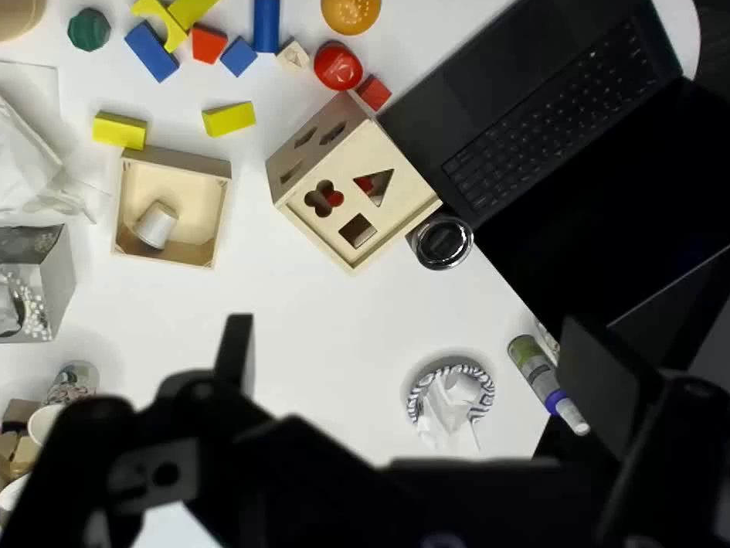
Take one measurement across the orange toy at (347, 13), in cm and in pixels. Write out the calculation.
Actual size: about 6.5 cm
Edges: (323, 13), (378, 13)
Size in the image = 378 - 323 = 55 px
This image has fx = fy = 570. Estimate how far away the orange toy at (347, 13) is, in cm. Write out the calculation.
Distance = focal length * actual size / size in the image = 570 * 6.5 / 55 = 67.4 cm
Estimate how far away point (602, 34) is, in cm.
71.5
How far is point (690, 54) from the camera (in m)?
0.75
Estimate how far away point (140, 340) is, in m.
0.87
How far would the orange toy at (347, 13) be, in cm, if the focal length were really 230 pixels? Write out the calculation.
Distance = focal length * actual size / size in the image = 230 * 6.5 / 55 = 27.2 cm
